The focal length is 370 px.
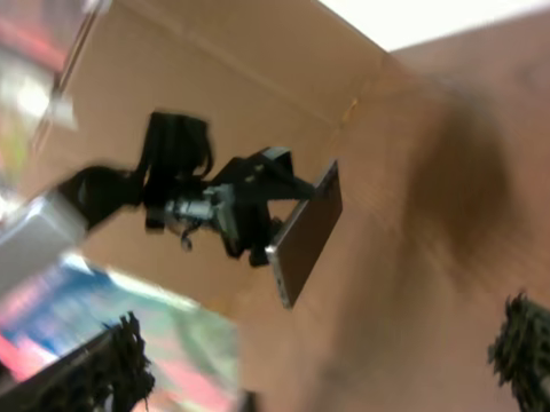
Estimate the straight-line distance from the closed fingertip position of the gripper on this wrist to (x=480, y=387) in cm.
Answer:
28.1

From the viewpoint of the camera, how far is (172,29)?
809 millimetres

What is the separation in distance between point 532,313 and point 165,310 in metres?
1.06

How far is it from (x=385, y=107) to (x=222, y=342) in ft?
2.58

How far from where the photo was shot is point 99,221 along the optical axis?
1.324ft

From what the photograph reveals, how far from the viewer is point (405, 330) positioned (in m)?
0.40

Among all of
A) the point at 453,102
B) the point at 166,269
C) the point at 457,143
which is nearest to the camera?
the point at 457,143

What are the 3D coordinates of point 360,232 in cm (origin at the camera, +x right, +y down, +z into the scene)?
(13.9, 4.4, 59.3)

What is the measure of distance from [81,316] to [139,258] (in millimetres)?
232

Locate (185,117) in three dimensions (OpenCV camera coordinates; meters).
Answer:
(-0.101, -0.101, 0.434)

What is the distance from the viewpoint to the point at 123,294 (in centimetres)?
101.3

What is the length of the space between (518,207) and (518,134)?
3.69 inches

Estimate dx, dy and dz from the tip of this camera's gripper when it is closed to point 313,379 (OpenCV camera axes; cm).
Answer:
(4.7, 21.1, 42.8)

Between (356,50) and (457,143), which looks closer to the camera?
(457,143)

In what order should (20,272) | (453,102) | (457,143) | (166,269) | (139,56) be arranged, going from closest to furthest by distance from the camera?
(20,272) < (457,143) < (453,102) < (139,56) < (166,269)

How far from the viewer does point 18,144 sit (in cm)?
87.1

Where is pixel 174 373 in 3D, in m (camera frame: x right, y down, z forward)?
(-0.285, 0.482, 1.093)

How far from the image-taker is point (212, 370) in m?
1.11

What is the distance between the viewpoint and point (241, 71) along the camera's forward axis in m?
0.85

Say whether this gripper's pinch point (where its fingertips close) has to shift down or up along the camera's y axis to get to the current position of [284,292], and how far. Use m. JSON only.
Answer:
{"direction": "down", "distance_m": 0.042}

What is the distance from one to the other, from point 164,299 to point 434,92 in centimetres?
83.6

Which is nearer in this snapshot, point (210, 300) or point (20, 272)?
point (20, 272)

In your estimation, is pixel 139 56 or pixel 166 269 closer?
pixel 139 56

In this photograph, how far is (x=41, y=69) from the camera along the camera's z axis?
823 millimetres

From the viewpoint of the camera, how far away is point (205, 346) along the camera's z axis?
1084mm

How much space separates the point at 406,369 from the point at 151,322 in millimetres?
827

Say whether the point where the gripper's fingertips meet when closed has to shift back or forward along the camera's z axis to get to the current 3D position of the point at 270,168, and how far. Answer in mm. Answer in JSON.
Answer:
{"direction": "forward", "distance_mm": 285}
